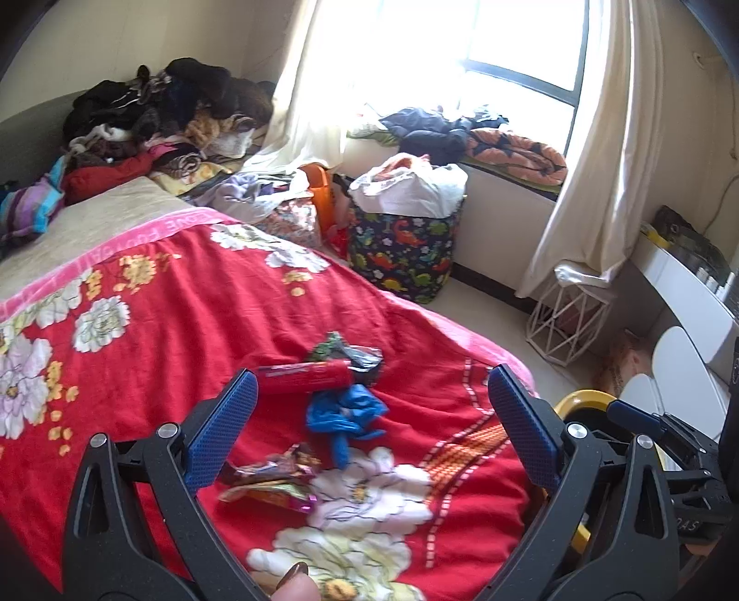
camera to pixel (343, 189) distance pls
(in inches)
61.6 in

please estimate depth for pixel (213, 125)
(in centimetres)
114.9 cm

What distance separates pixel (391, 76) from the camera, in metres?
1.647 m

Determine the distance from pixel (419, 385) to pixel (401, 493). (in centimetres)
13.7 cm

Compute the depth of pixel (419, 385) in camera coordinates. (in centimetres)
31.8 cm

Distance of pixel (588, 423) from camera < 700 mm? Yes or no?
yes

